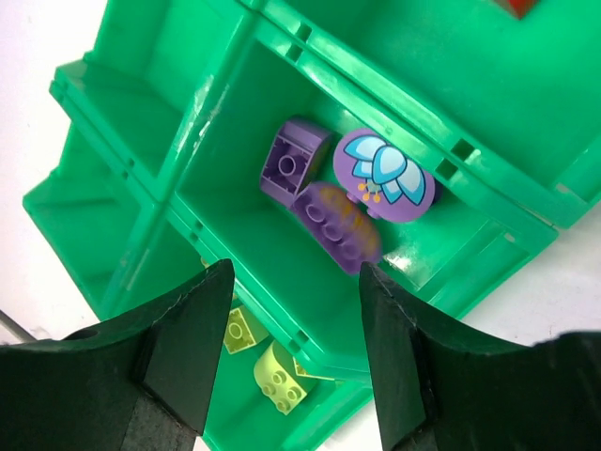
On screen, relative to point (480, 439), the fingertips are higher.
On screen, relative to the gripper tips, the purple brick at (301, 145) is higher.
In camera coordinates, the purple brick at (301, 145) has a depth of 241mm.
